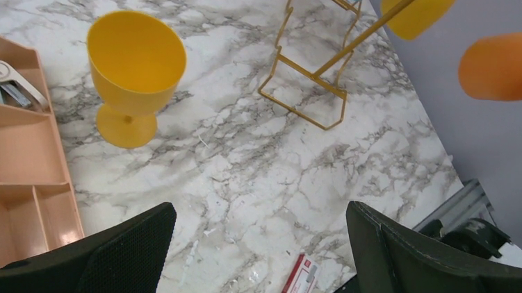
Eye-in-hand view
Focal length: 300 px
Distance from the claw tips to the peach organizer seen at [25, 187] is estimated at 267mm.
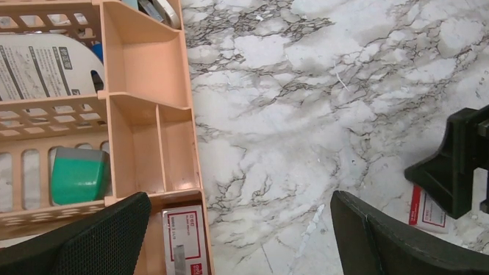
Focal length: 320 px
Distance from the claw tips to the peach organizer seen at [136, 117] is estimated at 180mm.
